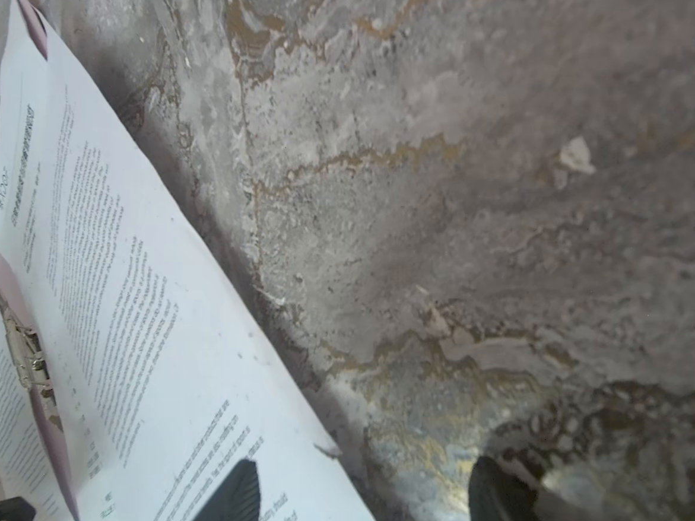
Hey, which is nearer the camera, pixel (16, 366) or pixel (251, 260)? pixel (251, 260)
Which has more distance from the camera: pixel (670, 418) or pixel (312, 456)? pixel (312, 456)
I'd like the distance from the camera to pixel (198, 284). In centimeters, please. 15.6 cm
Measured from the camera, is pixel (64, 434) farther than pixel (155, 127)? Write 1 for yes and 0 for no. 1
